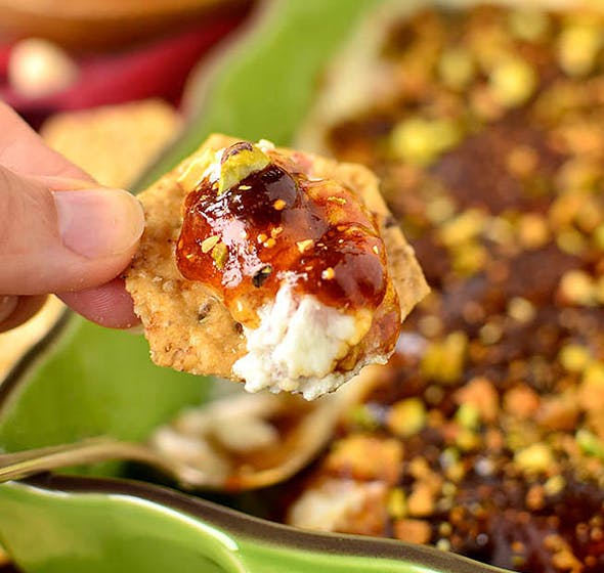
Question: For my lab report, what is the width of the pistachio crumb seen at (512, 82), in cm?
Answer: 1.1 cm

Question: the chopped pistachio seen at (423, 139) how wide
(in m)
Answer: 0.011 m

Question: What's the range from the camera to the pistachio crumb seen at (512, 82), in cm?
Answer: 30.6 cm

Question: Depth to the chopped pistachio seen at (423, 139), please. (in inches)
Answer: 11.7 in

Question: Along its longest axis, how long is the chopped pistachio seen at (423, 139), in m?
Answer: 0.016 m

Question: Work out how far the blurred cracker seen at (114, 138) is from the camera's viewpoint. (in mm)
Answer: 304 mm

